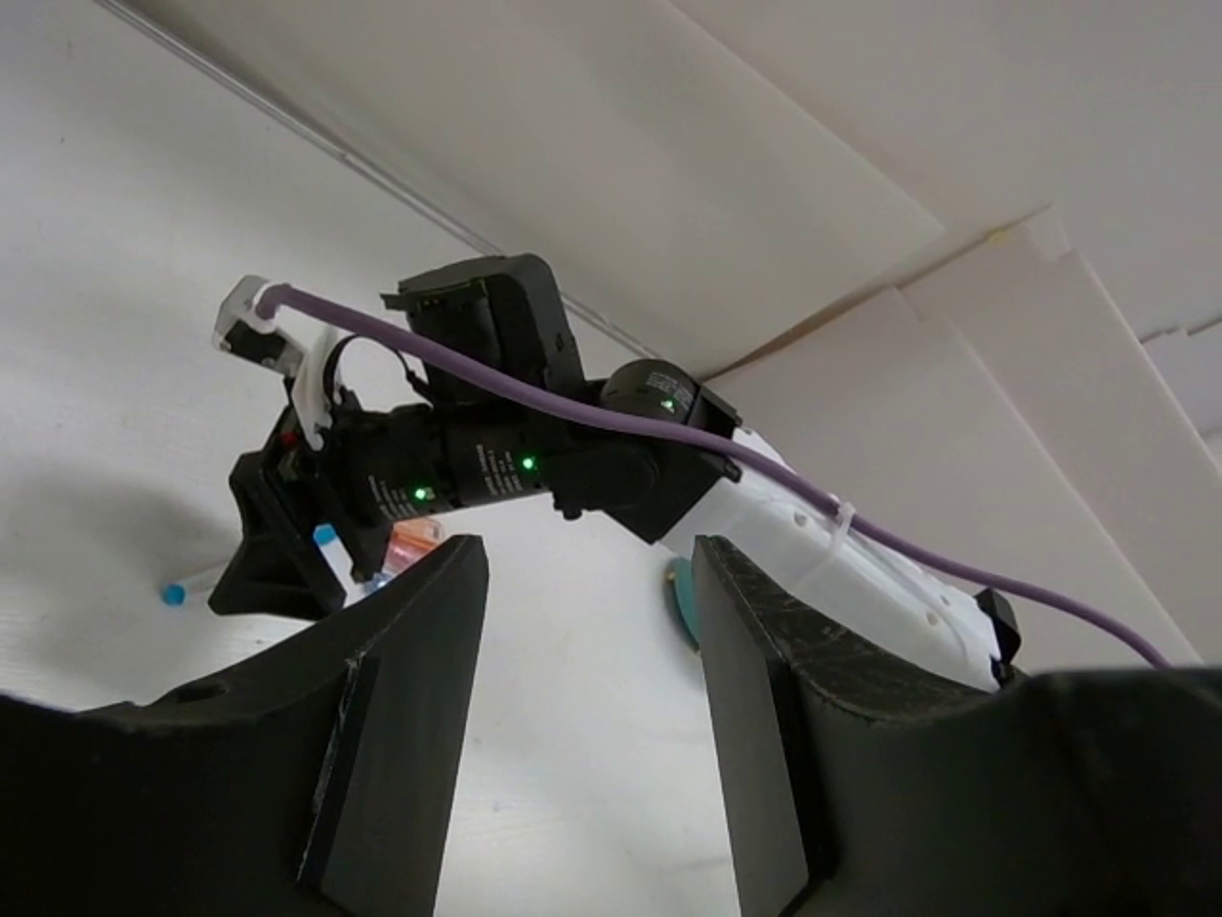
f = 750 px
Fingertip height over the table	34.3 centimetres
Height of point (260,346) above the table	16.3 centimetres
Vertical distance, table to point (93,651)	0.0 centimetres
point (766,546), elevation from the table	29.3 centimetres
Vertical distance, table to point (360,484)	14.3 centimetres
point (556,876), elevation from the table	0.0 centimetres
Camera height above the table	42.7 centimetres
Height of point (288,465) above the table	14.4 centimetres
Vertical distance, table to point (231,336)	15.8 centimetres
